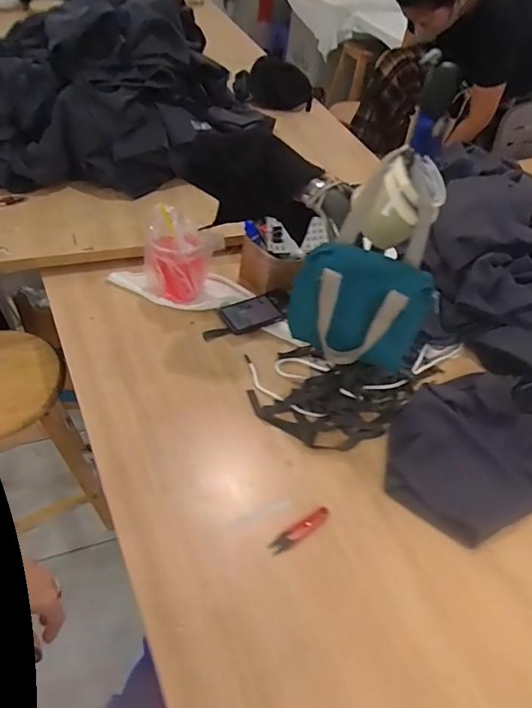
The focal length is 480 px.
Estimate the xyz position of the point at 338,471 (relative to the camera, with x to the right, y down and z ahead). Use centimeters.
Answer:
(11.2, 18.1, 73.1)

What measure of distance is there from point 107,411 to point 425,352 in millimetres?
594

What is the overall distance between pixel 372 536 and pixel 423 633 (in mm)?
128

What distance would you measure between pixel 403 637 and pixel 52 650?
3.104 feet

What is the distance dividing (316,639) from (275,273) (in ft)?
2.091

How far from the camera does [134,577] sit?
2.002 feet

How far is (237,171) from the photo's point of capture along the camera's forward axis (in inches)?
29.97

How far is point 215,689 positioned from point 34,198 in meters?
0.993

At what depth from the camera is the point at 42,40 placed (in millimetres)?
1055

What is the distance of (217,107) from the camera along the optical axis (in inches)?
46.89

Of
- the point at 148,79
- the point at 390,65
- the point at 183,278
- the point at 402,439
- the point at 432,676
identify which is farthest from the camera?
the point at 390,65

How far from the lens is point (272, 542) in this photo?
65.2 centimetres

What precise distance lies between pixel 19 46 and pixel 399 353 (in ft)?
3.627

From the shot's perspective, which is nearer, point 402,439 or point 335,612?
point 335,612

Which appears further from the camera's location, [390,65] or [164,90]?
[390,65]

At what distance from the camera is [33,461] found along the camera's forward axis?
1.430 meters

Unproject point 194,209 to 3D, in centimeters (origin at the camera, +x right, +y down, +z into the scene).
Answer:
(-16.5, -33.4, 109.9)

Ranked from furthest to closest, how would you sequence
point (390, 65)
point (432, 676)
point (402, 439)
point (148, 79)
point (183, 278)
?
point (390, 65) > point (148, 79) > point (183, 278) > point (402, 439) > point (432, 676)

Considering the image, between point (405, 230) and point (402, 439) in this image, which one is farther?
point (402, 439)

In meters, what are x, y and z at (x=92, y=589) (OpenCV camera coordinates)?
(-0.470, 0.638, 1.269)

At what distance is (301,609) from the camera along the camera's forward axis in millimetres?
610

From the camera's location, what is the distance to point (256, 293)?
1018mm

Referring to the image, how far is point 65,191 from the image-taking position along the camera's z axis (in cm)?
108.1
